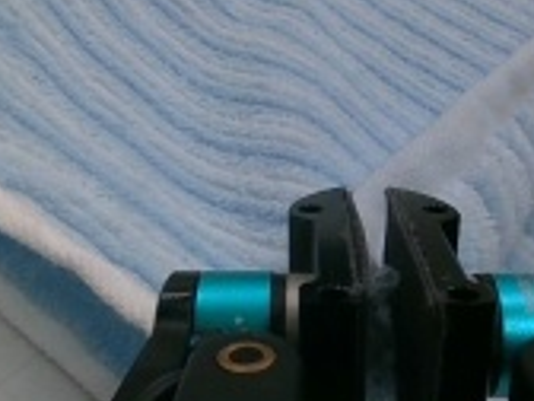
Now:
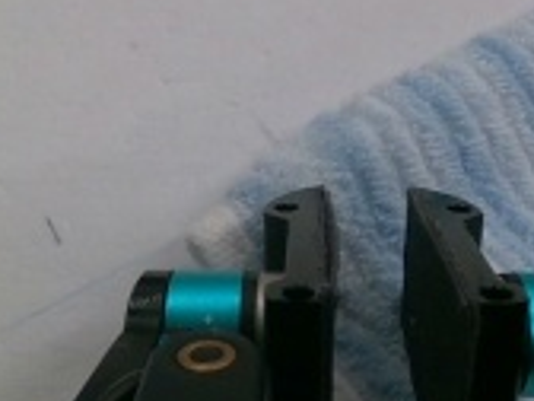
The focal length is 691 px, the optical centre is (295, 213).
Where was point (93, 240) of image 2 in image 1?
out of view
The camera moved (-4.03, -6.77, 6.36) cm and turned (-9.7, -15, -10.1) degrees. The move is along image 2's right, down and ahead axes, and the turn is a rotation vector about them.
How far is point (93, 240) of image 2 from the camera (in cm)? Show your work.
In image 1: out of view, so can't triangulate
Estimated depth: about 11.3 cm
